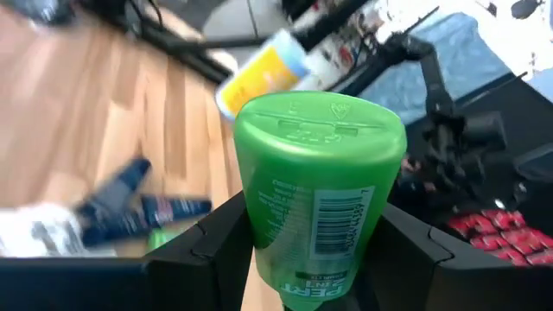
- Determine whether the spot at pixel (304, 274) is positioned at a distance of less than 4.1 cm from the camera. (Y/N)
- N.
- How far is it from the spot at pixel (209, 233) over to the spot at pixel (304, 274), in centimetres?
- Approximately 3.3 cm.
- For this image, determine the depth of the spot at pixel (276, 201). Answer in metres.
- Approximately 0.070 m.
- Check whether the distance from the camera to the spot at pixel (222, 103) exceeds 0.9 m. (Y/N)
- N.
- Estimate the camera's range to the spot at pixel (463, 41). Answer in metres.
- Approximately 1.891 m.
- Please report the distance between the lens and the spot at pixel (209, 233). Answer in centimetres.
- Approximately 7.0 cm.
